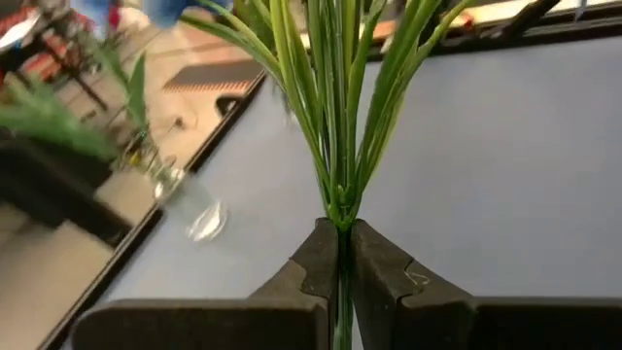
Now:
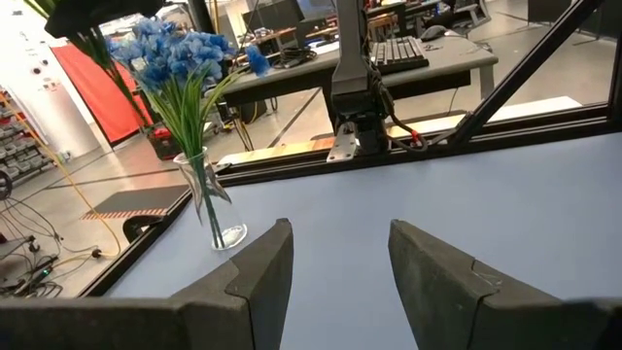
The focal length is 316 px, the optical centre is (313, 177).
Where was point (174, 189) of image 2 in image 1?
[236, 65]
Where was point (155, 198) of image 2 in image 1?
[220, 74]
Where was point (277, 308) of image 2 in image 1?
on the gripper
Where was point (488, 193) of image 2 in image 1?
[520, 90]
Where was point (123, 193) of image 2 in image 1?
[192, 68]
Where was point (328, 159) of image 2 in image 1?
[383, 49]
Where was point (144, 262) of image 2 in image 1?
[235, 131]
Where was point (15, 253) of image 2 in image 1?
[117, 118]
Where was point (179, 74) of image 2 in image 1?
out of view
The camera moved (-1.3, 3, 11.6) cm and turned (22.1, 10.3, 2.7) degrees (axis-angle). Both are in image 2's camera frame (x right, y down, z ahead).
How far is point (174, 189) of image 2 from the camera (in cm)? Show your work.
Match in image 1: (236, 65)
Lens distortion: small
Corrected for the turn = (236, 65) rotated by (-22.1, -10.3, -2.7) degrees = (176, 194)
Parallax in y = 194 - 189 = 5 px, too small to triangulate
Estimated depth: about 304.5 cm
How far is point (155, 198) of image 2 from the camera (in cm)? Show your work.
Match in image 1: (220, 74)
Lens distortion: small
Corrected for the turn = (220, 74) rotated by (-22.1, -10.3, -2.7) degrees = (158, 203)
Parallax in y = 203 - 198 = 5 px, too small to triangulate
Estimated depth: about 295.9 cm
